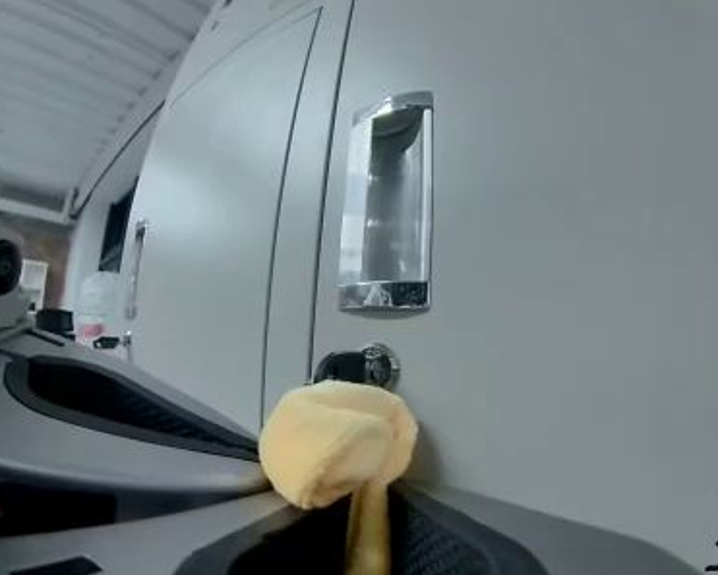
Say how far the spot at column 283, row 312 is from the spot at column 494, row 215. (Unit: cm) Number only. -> 10.7
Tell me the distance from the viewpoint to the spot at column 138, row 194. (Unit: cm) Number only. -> 32.2
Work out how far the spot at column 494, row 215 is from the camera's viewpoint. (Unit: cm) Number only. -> 10.3
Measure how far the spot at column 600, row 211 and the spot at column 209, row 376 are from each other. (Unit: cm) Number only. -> 21.9
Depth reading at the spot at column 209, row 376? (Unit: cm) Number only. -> 17.5
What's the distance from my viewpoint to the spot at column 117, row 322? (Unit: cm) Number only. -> 29.8
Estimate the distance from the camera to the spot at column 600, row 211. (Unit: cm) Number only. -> 8.4
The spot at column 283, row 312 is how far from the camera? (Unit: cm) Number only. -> 14.8
